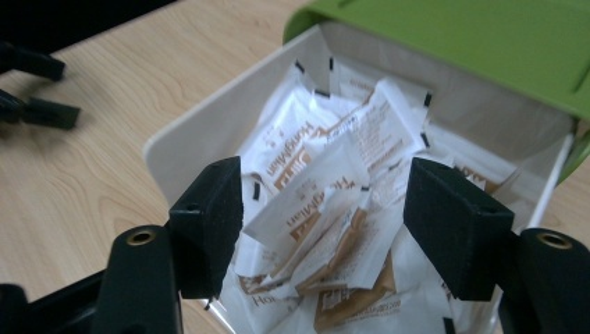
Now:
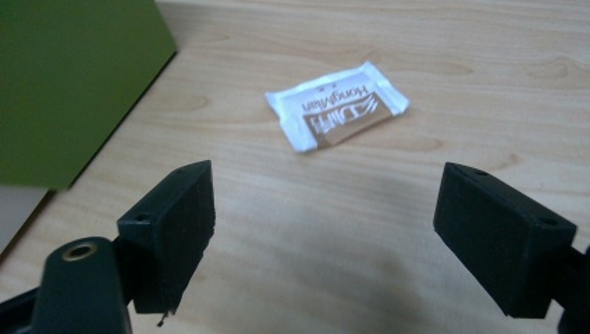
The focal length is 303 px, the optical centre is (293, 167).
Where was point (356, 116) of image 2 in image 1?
out of view
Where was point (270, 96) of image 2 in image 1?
out of view
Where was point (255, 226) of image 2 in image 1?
out of view
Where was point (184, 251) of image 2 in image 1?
on the gripper
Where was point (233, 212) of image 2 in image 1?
out of view
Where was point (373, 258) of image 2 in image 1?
out of view
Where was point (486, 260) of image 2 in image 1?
on the gripper
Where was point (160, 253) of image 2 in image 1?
on the gripper
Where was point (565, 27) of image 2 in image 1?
out of view
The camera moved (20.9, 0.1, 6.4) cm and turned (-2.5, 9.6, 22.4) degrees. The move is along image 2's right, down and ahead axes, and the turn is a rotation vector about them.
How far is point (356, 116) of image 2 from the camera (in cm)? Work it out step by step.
Match in image 1: out of view, so can't triangulate
Depth by eye ≈ 16.6 cm
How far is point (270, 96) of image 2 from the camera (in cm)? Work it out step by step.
Match in image 1: out of view, so can't triangulate
Depth by eye ≈ 18.1 cm
